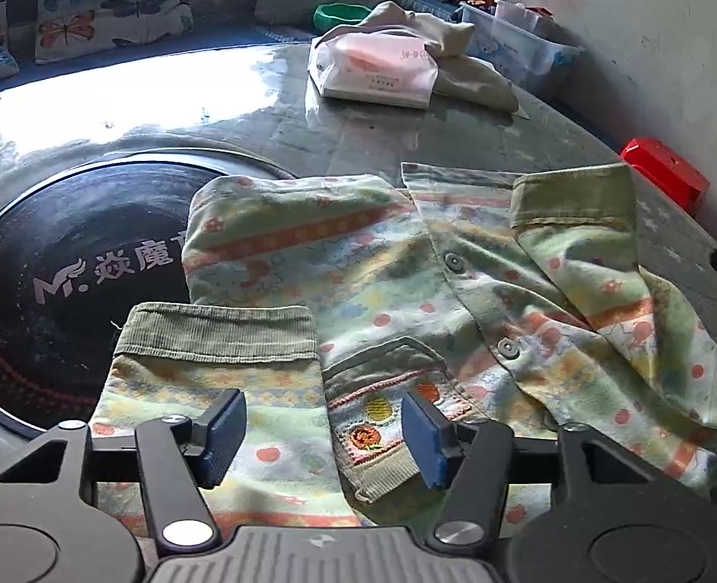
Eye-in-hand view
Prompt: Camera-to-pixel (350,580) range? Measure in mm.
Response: Approx. 52 millimeters

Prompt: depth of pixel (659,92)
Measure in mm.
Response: Approx. 1315 millimeters

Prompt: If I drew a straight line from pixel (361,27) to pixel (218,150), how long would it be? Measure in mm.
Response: Approx. 345 millimeters

